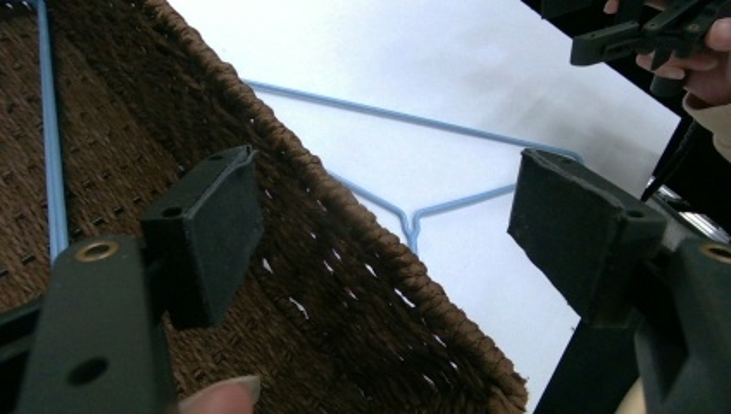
Input: From the camera's point of view, is point <202, 257> more than 0.04 m away? Write 1 for yes and 0 for no.
Output: 1
Input: From the camera's point of view, is point <216, 230> more than 0.2 m away? Write 1 for yes and 0 for no.
Output: 0
Input: From the camera's point of view, is point <324, 161> more than 0.1 m away? Write 1 for yes and 0 for no.
Output: 1
Input: From the camera's point of view, is point <278, 245> more than 0.08 m away? Write 1 for yes and 0 for no.
Output: 1
Input: From the camera's point of view, is point <245, 354> more than 0.36 m away? Write 1 for yes and 0 for no.
Output: 0
